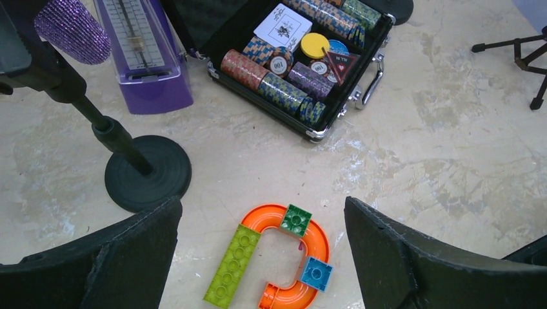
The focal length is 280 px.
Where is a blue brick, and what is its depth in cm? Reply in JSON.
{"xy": [316, 273], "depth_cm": 34.0}
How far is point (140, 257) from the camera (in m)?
0.101
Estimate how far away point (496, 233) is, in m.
0.425
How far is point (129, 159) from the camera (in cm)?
30.5
